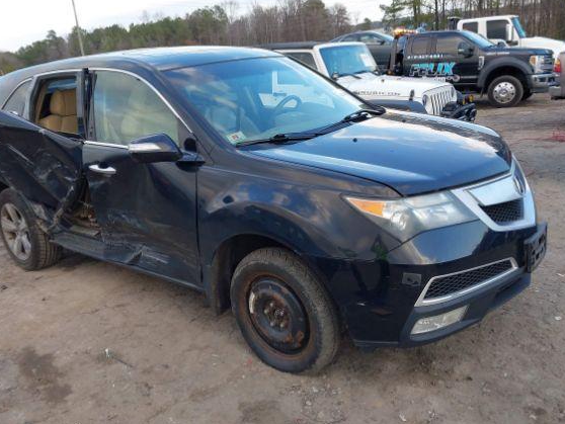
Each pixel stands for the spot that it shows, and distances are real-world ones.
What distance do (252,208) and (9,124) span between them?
8.35ft

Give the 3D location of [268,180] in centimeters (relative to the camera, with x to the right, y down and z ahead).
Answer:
(-7, -17, 296)

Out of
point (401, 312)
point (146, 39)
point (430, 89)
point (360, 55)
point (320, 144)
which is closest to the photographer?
point (401, 312)

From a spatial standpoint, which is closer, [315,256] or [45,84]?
[315,256]

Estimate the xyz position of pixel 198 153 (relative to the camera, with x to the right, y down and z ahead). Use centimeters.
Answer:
(-50, -35, 328)

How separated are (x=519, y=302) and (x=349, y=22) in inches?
2124

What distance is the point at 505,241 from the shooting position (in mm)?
2850

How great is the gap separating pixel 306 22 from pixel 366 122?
161ft

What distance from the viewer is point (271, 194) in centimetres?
292

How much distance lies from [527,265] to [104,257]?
288 cm

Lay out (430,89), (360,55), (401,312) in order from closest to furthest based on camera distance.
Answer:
(401,312) → (430,89) → (360,55)

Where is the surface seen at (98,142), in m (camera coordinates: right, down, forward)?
(-1.31, -0.50, 3.90)

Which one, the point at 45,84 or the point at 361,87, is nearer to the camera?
the point at 45,84

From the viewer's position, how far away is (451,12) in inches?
1453

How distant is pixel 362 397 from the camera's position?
3009 mm

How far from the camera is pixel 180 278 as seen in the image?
3.61m

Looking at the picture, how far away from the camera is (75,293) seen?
4.55 metres

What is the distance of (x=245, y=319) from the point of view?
3.34m

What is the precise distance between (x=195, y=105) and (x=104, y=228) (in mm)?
1252

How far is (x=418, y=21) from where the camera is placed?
39321 mm

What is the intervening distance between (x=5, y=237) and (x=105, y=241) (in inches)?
69.5

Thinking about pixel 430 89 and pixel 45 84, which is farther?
pixel 430 89

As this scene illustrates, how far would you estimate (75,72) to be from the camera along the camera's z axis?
163 inches
